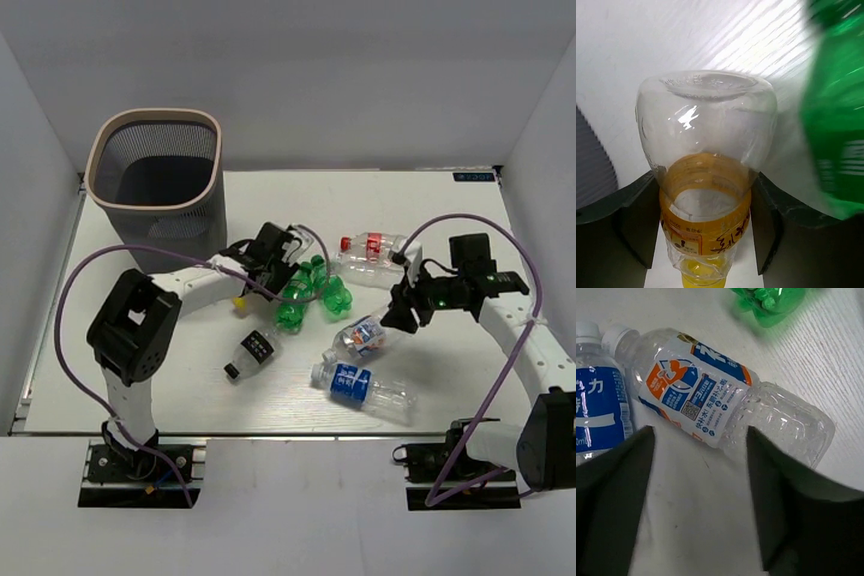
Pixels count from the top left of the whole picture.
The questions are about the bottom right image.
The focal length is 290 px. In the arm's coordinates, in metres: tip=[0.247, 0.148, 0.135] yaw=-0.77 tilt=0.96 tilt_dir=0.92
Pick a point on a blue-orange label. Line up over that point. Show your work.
Blue-orange label: pixel (705, 400)
Spot straight below the gripper: (717, 429)
Error right in the picture ≈ -0.009 m
Error up in the picture ≈ 0.021 m
Picture right, in the arm's axes = (cos(yaw), sin(yaw)) = (cos(-0.77), sin(-0.77)) = (0.718, -0.696)
Picture up, in the arm's axes = (-sin(yaw), cos(yaw)) = (0.696, 0.718)
Move = error right × picture right + error up × picture up = -0.009 × (0.718, -0.696) + 0.021 × (0.696, 0.718) = (0.008, 0.021) m
Goal = tip + move = (0.247, 0.148) + (0.008, 0.021) = (0.255, 0.169) m
Length of the move = √(0.008² + 0.021²) = 0.022 m
Lined up to begin with (within 0.02 m)? 0.022 ≥ 0.02, so no
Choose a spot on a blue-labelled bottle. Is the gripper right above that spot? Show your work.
Blue-labelled bottle: pixel (588, 404)
Spot straight below the gripper: (717, 429)
Error right in the picture ≈ -0.104 m
Error up in the picture ≈ 0.019 m
Picture right, in the arm's axes = (cos(yaw), sin(yaw)) = (cos(-0.77), sin(-0.77)) = (0.718, -0.696)
Picture up, in the arm's axes = (-sin(yaw), cos(yaw)) = (0.696, 0.718)
Move = error right × picture right + error up × picture up = -0.104 × (0.718, -0.696) + 0.019 × (0.696, 0.718) = (-0.061, 0.086) m
Goal = tip + move = (0.247, 0.148) + (-0.061, 0.086) = (0.186, 0.234) m
Length of the move = √((-0.061)² + 0.086²) = 0.105 m
Lined up (within 0.02 m)? 0.105 ≥ 0.02, so no
